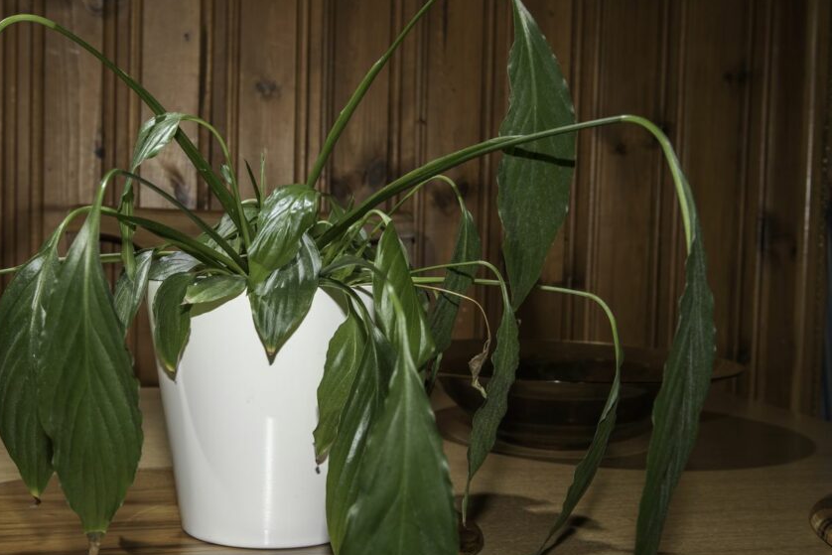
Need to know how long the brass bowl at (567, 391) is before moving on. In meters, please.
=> 0.226
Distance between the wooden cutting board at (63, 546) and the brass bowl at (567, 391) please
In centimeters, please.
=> 41.2
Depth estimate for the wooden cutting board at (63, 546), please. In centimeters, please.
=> 84.0
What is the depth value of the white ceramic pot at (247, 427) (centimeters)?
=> 82.5
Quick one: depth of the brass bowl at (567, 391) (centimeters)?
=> 107.3
